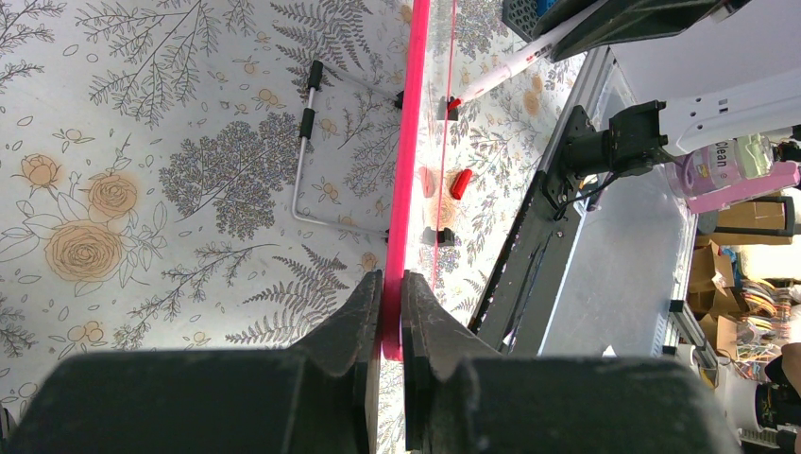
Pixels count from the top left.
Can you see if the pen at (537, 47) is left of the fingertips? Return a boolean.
False
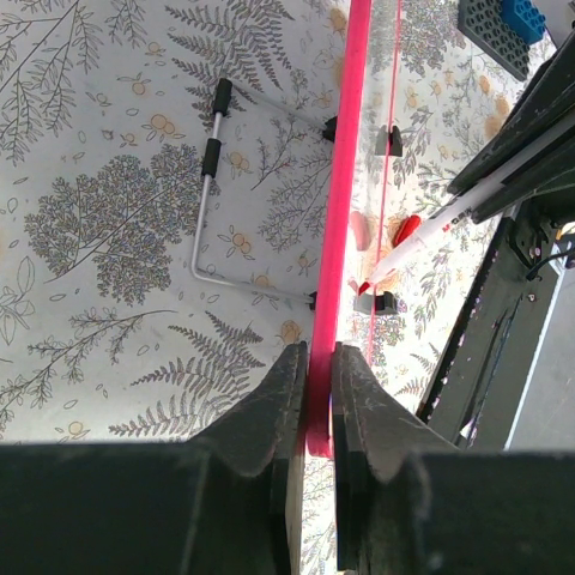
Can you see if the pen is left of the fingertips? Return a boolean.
False
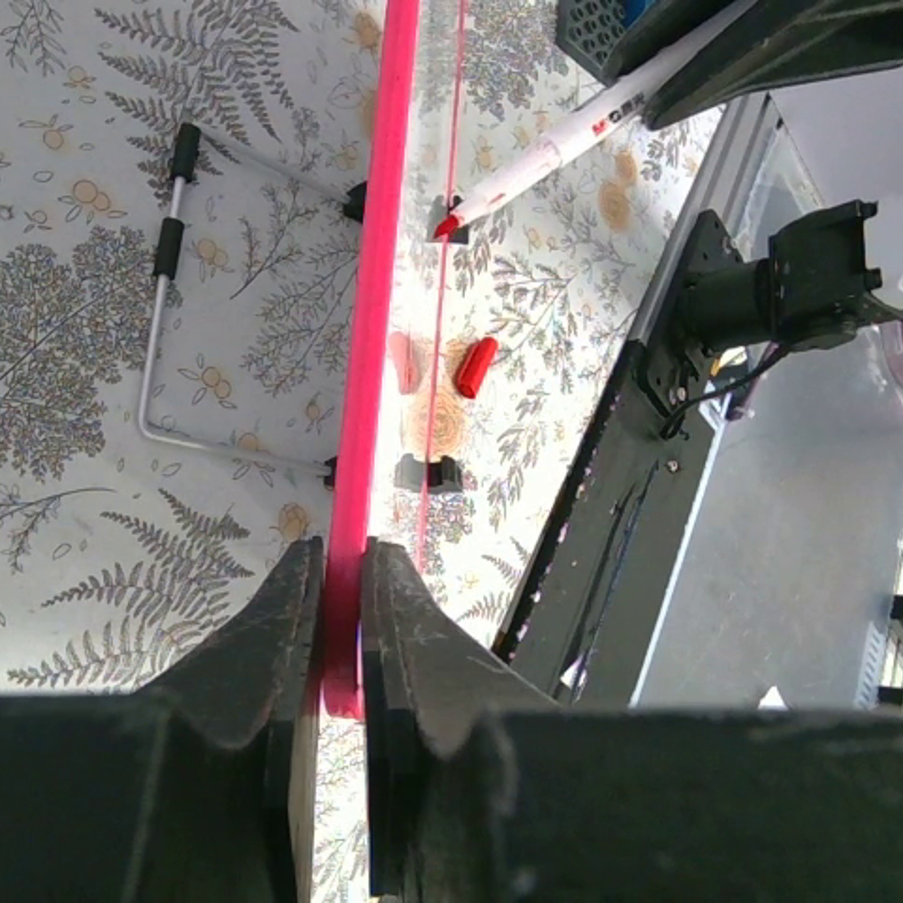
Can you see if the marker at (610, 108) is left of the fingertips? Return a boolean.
False
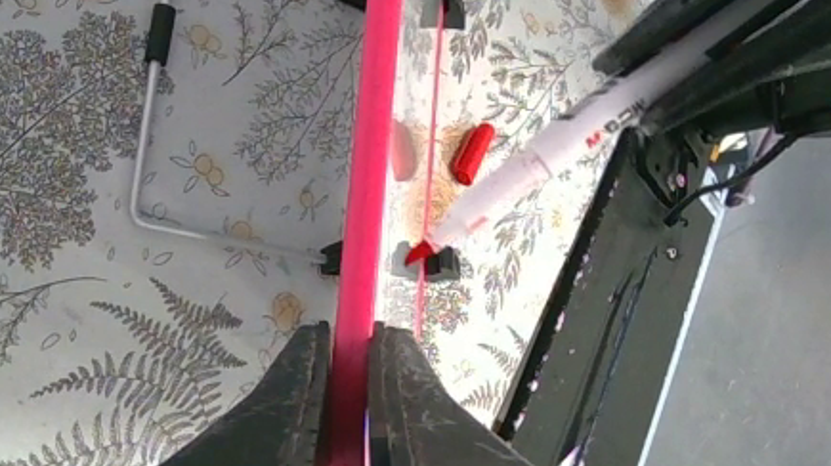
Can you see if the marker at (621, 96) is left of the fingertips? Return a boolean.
False
